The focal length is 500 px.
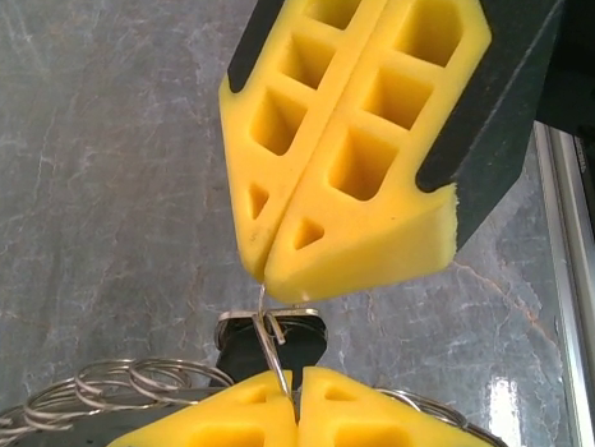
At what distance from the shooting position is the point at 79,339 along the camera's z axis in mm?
281

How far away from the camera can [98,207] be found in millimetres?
339

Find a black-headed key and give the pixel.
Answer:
(309,348)

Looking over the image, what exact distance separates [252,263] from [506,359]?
24.3 cm

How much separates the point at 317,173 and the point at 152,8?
0.484 m

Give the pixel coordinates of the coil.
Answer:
(132,372)

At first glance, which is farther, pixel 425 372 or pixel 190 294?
pixel 190 294

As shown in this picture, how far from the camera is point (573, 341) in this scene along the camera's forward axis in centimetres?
29.8

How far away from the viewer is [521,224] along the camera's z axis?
1.148ft

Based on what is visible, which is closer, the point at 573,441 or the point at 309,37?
the point at 309,37

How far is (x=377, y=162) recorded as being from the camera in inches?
3.45

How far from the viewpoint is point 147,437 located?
0.068 meters

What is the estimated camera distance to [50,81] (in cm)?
41.8

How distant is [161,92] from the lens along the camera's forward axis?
417 mm

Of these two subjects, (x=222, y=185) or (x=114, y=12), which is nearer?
(x=222, y=185)

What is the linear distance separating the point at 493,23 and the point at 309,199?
40 mm

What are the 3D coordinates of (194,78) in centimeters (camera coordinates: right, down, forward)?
(-8.9, -12.6, 43.0)

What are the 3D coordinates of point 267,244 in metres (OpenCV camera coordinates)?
(-0.005, 0.004, 0.091)

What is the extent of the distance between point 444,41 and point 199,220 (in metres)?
0.269
